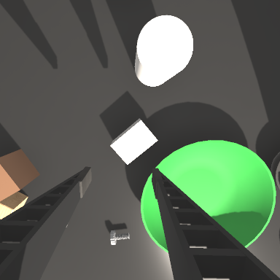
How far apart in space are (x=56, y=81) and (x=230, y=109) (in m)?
0.23

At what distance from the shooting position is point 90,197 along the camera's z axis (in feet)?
0.81

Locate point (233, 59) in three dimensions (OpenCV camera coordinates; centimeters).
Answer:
(11.8, -10.2, 21.8)

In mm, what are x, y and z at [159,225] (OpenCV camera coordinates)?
(27, 122, 237)

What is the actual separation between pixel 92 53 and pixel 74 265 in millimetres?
325

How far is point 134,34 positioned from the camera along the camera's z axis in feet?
0.67

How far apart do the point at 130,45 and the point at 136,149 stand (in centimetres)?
12.9

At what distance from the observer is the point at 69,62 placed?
0.21 metres

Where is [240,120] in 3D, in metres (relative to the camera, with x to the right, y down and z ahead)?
(0.136, -0.026, 0.235)

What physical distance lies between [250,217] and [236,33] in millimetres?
243

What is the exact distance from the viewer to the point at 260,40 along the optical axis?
0.706 ft

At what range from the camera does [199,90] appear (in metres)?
0.22

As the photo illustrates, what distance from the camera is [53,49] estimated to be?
0.20 metres

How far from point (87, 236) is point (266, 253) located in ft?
0.96

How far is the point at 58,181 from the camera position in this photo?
0.779ft

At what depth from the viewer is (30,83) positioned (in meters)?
0.21

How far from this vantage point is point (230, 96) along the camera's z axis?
22.7 centimetres
